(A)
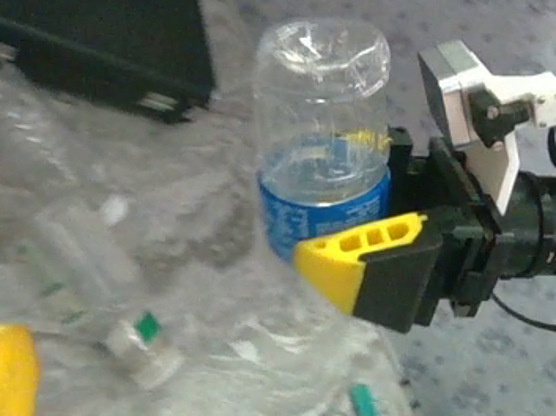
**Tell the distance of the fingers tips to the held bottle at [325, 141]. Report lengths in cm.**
19.8 centimeters

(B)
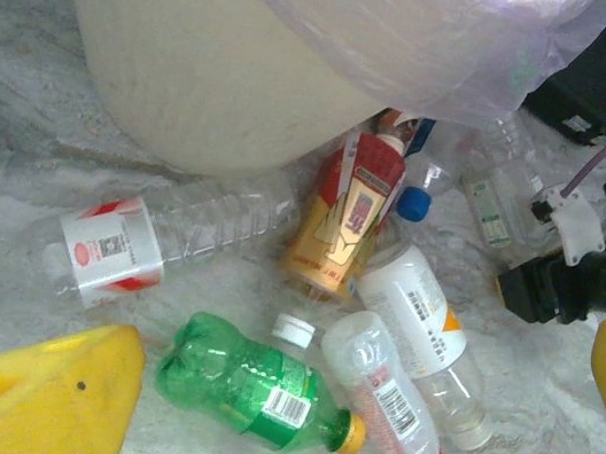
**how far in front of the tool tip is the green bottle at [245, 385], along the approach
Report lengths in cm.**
14.0 centimeters

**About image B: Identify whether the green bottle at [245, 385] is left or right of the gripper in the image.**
left

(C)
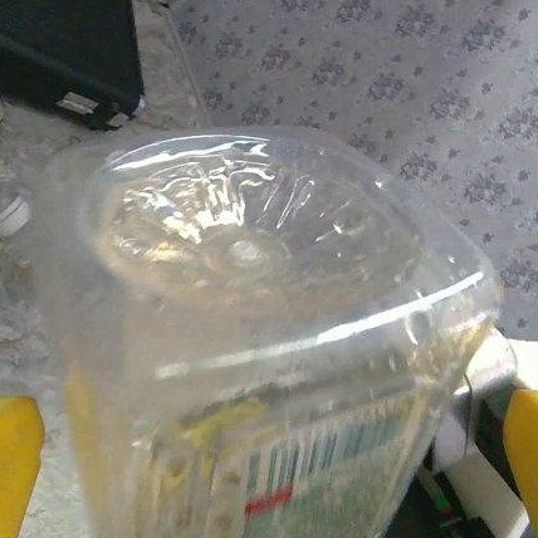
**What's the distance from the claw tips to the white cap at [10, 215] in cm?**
34.9 centimeters

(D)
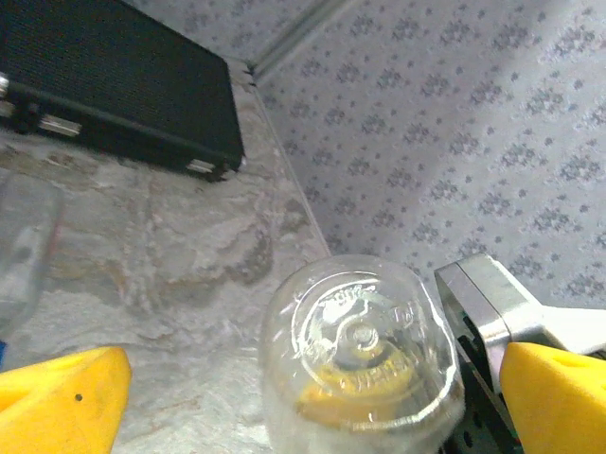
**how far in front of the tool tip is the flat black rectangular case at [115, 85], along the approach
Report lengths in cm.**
36.9 centimeters

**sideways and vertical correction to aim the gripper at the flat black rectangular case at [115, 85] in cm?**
left: 22.1 centimeters and up: 3.8 centimeters

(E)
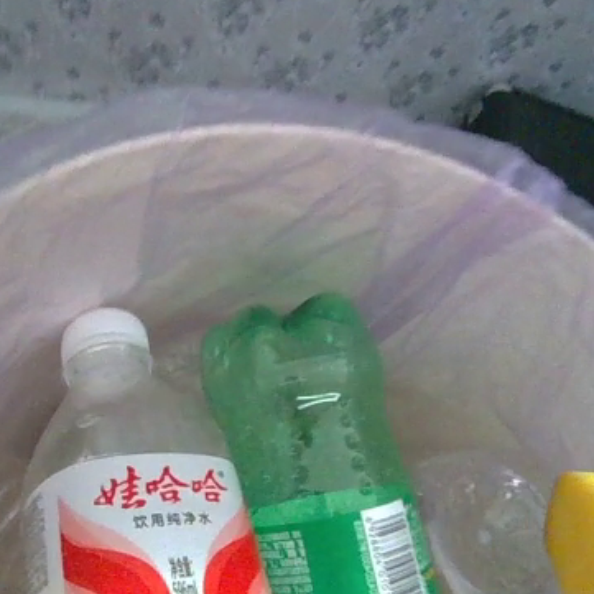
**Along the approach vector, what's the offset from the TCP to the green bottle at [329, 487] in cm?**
7.7 centimeters

